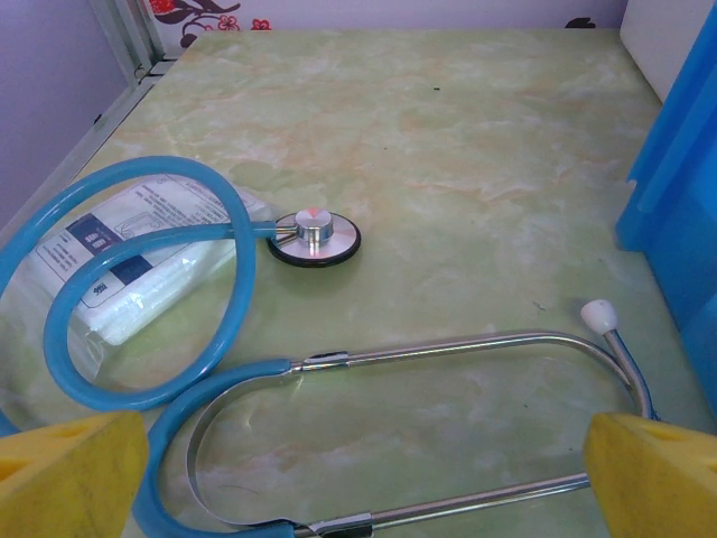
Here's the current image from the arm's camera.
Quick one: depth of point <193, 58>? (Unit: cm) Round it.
37

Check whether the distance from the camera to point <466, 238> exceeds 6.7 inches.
yep

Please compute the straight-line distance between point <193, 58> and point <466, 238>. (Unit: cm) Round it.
30

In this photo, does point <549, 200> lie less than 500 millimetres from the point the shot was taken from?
yep

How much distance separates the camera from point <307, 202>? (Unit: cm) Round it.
24

